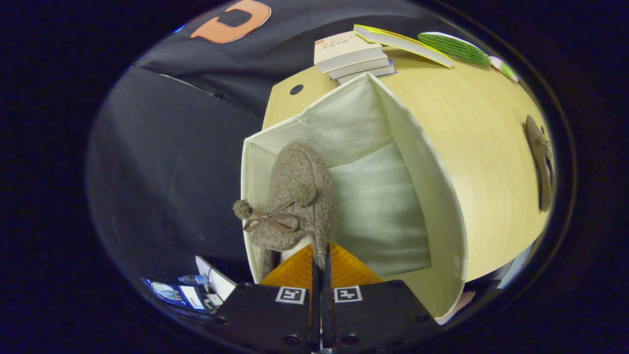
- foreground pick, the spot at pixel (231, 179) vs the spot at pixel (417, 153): the spot at pixel (417, 153)
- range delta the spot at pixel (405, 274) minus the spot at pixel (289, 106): -27.3 cm
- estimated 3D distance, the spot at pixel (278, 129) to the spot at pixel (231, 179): 68.5 cm
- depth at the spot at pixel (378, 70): 29.3 cm
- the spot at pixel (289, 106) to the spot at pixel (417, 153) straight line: 46.0 cm
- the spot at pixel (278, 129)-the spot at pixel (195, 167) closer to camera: the spot at pixel (278, 129)
